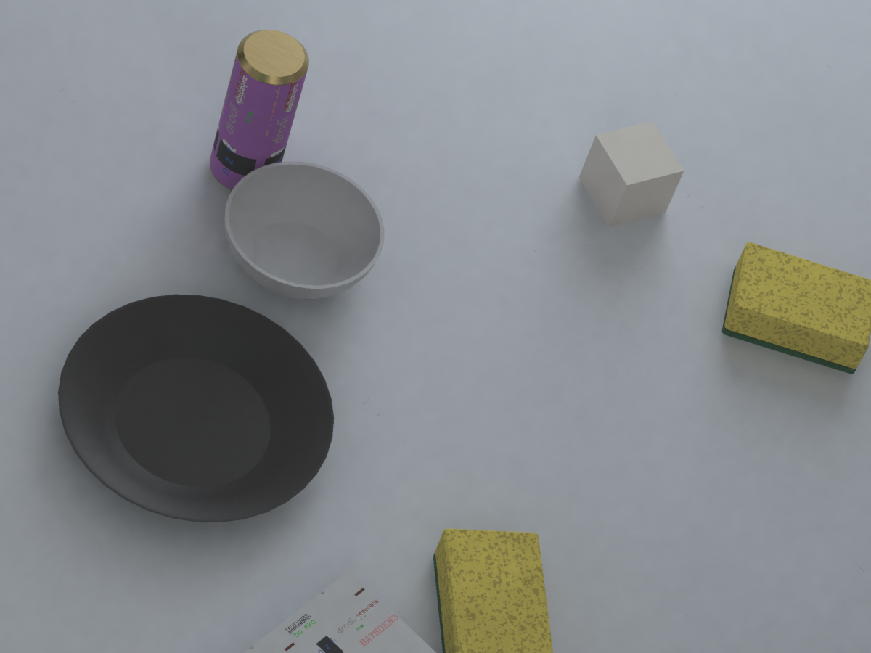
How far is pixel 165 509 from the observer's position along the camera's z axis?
6.849 ft

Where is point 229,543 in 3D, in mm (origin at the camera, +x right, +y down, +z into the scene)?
(-142, 151, 2109)

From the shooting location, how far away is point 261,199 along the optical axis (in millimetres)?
2275

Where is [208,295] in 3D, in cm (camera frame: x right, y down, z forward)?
(-16.6, -2.3, 223.4)

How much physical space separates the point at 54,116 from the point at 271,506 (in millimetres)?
388

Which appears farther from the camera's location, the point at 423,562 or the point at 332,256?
the point at 332,256

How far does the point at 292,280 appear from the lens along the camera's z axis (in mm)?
2255

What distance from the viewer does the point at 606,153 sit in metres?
2.336

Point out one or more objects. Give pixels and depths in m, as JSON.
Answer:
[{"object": "sponge", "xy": [799, 308], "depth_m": 2.305}, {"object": "plate", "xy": [196, 408], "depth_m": 2.166}]

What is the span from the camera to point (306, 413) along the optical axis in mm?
2170

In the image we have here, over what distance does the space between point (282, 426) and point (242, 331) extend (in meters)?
0.081

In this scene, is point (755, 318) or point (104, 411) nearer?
point (104, 411)

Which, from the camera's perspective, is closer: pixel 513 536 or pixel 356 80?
pixel 513 536

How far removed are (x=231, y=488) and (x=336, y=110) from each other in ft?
1.237

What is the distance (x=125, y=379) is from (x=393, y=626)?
276mm

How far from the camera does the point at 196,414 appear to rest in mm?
2163

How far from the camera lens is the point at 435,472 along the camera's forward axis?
218.3 centimetres

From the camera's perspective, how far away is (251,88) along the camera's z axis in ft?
7.236
